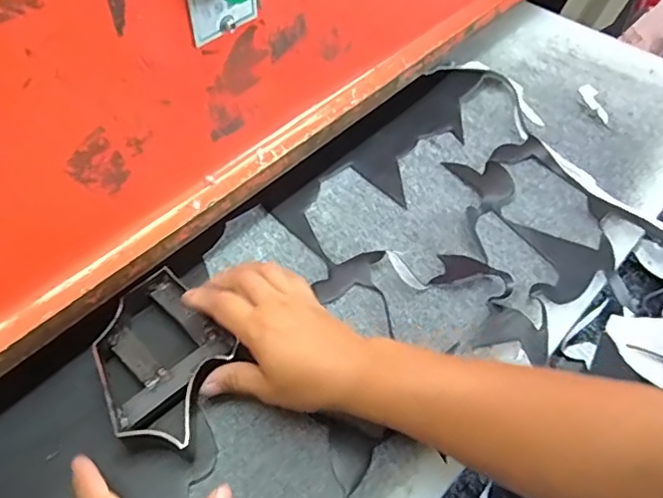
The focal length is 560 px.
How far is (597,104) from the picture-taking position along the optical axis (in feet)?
2.290

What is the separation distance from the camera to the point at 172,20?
0.381 m

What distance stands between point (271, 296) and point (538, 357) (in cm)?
23.1

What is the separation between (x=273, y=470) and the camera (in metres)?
0.413

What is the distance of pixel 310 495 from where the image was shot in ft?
1.318

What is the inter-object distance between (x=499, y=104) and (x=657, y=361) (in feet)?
1.159

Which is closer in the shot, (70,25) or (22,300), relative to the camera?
(70,25)

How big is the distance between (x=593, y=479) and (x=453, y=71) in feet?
1.799

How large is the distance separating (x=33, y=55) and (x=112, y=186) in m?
0.116

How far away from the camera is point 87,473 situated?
1.150ft

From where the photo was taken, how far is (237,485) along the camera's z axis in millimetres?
406

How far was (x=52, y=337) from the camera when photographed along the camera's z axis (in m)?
0.417

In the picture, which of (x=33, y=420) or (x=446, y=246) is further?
(x=446, y=246)

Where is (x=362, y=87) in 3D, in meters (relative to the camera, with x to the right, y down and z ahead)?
(0.033, -0.172, 0.598)

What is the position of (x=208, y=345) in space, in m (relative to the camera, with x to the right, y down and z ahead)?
(-0.099, 0.078, 0.454)

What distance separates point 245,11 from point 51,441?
1.148 ft

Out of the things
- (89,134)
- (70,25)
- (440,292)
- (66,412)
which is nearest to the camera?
(70,25)

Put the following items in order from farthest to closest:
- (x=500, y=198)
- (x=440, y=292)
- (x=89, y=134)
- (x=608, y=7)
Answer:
(x=608, y=7), (x=500, y=198), (x=440, y=292), (x=89, y=134)

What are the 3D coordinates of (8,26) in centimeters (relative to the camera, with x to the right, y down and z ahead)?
(-17.3, -11.9, 30.1)

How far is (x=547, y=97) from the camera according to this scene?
705 millimetres

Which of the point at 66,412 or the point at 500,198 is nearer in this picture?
the point at 66,412

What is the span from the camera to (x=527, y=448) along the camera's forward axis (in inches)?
13.32

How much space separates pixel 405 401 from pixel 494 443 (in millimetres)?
59
